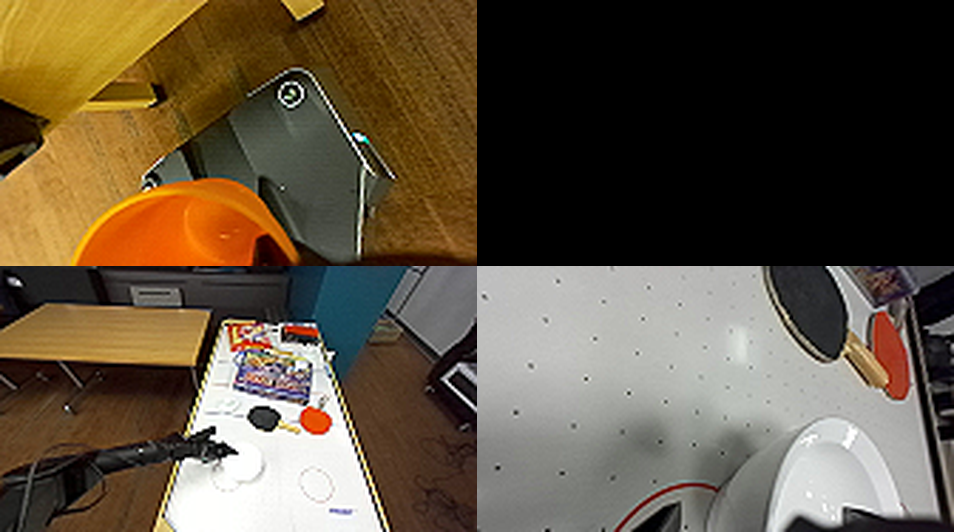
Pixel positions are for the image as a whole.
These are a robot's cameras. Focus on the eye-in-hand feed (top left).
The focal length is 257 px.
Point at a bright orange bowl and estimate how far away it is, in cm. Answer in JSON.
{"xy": [189, 227], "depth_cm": 15.7}
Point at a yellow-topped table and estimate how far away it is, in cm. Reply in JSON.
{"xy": [78, 49], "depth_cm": 20.2}
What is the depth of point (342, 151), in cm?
49.3
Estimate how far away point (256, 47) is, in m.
0.86
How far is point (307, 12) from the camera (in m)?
0.69
